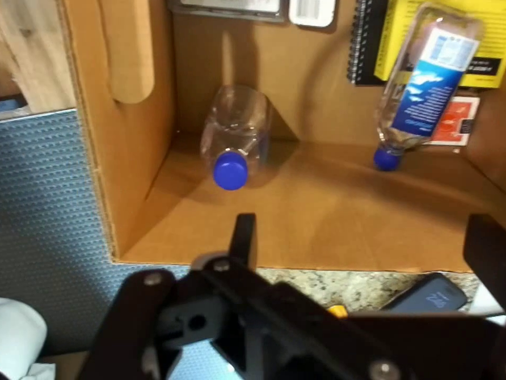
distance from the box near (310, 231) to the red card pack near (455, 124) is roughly 27.1 centimeters
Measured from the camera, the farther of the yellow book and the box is the yellow book.
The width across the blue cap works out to 3.0 centimeters.
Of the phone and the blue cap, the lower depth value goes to the blue cap.
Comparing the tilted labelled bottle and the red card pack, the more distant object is the red card pack.
